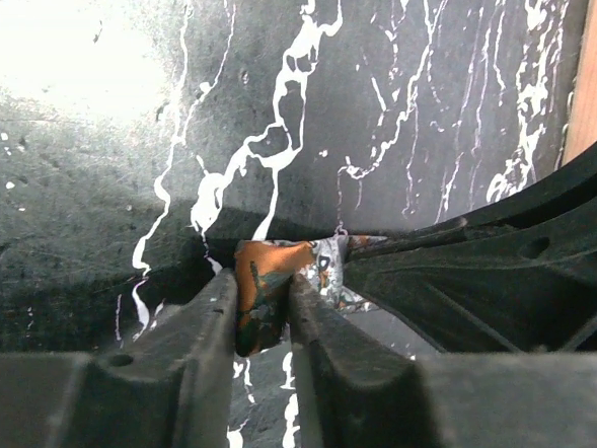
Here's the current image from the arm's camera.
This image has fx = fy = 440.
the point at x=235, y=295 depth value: 124 millimeters.
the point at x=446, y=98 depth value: 237 millimeters.
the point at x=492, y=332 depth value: 161 millimeters.
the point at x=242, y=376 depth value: 178 millimeters.
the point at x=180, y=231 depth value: 146 millimeters.
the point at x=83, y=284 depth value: 127 millimeters.
